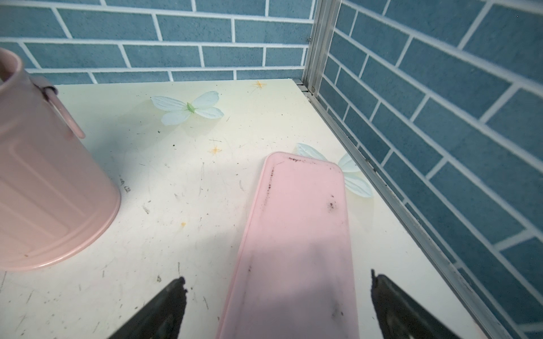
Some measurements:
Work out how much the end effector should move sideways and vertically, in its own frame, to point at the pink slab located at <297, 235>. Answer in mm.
Right: 19 mm, down: 26 mm

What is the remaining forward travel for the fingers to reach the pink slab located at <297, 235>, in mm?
60 mm

